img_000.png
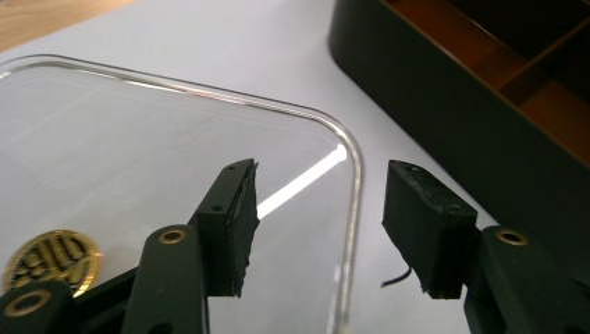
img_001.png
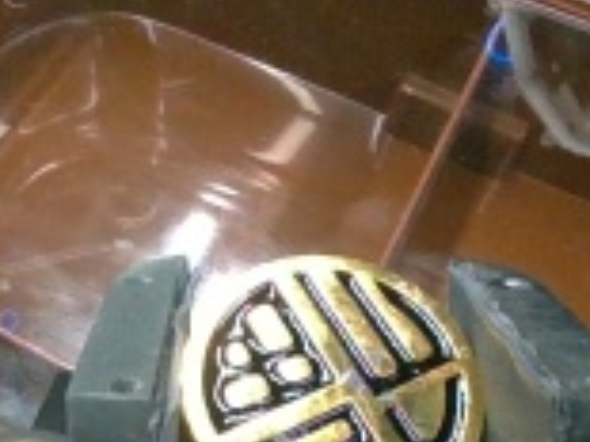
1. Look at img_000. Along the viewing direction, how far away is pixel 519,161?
0.141 meters
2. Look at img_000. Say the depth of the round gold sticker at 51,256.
0.124 meters
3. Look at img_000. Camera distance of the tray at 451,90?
0.154 meters
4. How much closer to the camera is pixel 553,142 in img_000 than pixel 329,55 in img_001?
0.100 meters
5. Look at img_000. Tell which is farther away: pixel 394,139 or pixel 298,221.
pixel 394,139
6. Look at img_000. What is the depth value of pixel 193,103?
0.198 meters
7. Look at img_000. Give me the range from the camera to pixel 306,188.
0.177 meters
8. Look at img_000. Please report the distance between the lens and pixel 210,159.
0.181 meters
